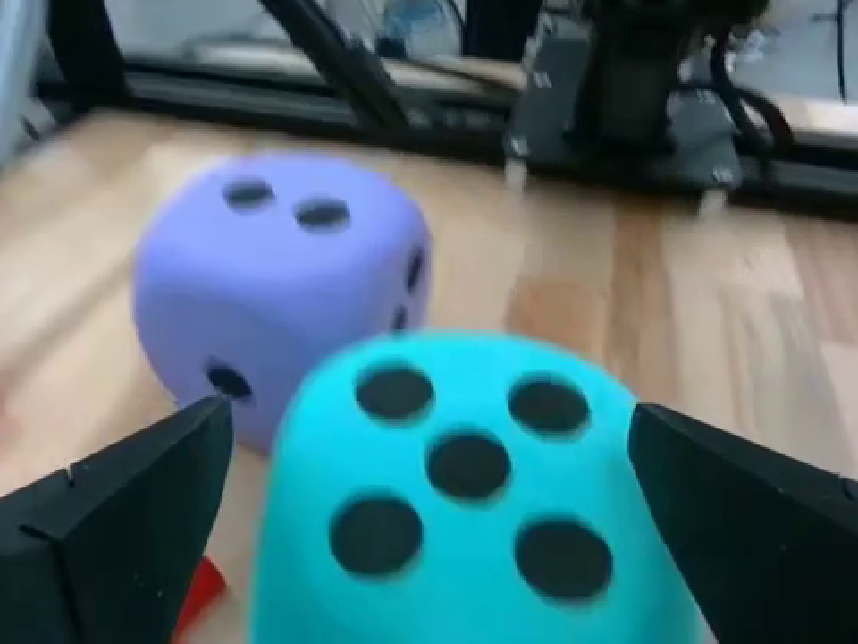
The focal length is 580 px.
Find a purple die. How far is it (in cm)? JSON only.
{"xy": [285, 251], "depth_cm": 16.9}
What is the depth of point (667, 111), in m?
0.33
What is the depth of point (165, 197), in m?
0.34
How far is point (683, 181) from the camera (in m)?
0.31
